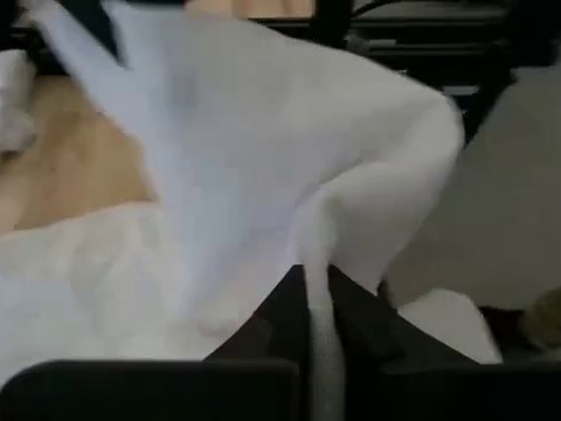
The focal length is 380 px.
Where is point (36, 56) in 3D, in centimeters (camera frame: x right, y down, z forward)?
(-27.3, -17.2, 42.0)

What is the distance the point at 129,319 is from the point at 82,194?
0.167m

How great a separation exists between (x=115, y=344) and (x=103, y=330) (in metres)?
0.012

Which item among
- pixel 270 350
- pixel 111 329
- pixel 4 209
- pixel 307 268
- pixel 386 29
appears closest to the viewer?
pixel 270 350

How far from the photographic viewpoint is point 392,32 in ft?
1.495

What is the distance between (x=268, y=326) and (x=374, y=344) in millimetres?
19

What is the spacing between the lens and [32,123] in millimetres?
386

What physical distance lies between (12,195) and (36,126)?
0.283ft

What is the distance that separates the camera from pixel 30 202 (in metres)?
0.341

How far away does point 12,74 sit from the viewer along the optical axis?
38.2 centimetres

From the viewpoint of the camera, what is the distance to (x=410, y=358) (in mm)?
57

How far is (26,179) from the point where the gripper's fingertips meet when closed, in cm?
35.5

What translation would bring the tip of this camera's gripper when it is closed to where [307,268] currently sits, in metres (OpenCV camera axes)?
(-0.002, -0.005, -0.010)

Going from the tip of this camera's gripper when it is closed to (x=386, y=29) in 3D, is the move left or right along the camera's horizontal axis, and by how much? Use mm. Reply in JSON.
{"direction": "right", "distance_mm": 118}

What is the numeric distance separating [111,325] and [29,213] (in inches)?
6.74

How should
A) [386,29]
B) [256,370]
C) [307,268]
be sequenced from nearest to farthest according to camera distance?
1. [256,370]
2. [307,268]
3. [386,29]

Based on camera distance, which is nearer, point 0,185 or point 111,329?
point 111,329

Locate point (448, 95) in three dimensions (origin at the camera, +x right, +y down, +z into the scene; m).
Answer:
(0.214, -0.147, 0.484)

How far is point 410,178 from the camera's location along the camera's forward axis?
121mm

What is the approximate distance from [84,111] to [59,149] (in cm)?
5.4

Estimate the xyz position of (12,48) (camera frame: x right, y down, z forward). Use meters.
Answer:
(-0.291, -0.175, 0.407)

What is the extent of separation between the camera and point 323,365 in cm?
7.6

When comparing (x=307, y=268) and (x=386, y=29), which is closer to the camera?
(x=307, y=268)

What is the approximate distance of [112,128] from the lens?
39.2 cm

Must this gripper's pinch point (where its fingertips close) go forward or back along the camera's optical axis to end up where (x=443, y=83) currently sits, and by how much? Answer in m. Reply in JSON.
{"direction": "forward", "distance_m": 0.361}

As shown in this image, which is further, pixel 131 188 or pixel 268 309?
pixel 131 188

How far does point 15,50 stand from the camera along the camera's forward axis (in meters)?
0.404
